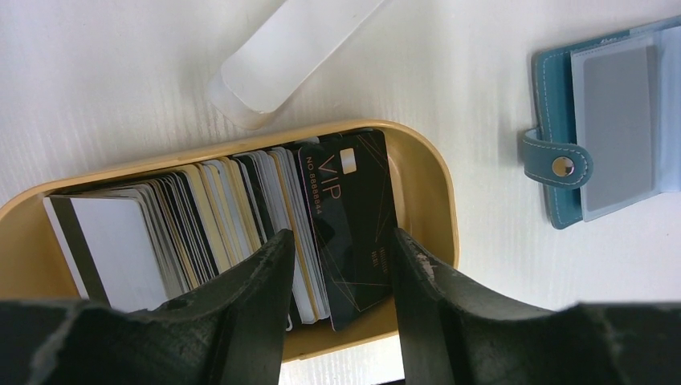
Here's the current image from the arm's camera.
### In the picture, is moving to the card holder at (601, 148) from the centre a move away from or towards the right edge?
towards

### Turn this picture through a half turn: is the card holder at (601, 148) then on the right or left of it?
left

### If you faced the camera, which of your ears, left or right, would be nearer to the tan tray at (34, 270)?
right

